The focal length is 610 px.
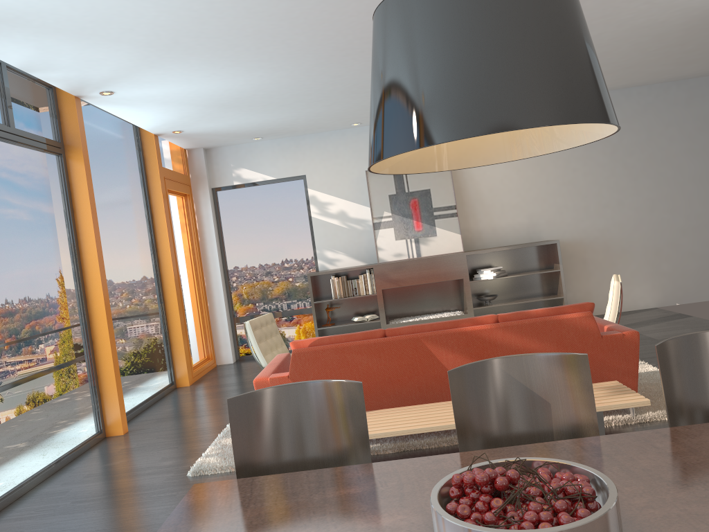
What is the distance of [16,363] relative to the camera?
4.55 metres

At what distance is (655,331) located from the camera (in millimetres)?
7093

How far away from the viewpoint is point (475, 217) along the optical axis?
8848mm

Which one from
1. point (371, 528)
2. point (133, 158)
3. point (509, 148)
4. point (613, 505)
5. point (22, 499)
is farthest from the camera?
point (133, 158)

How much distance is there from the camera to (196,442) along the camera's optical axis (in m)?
5.08

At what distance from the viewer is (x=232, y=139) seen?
28.0 ft

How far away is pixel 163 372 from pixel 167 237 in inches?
64.7

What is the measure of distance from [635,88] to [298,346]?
697cm

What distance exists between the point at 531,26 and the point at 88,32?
3919 mm

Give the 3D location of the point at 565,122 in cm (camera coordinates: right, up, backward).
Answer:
(40, 26, -116)

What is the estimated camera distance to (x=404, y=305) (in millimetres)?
8255

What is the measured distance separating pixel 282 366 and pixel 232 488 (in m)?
2.75

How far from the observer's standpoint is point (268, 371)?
4.36 meters

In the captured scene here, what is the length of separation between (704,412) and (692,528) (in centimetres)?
90

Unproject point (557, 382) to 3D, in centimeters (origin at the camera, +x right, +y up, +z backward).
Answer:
(71, -43, -214)

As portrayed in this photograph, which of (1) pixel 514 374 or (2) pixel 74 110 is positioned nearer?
(1) pixel 514 374

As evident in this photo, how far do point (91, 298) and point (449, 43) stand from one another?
522 cm

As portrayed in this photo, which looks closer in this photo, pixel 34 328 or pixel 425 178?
pixel 34 328

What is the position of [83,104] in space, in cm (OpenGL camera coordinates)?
(-274, 157, -620)

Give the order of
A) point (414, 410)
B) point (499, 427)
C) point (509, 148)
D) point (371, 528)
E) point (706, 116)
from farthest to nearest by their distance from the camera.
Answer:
point (706, 116), point (414, 410), point (499, 427), point (509, 148), point (371, 528)

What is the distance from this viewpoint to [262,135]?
28.0 ft

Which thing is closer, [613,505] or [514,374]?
[613,505]

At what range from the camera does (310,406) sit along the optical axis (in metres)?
2.22
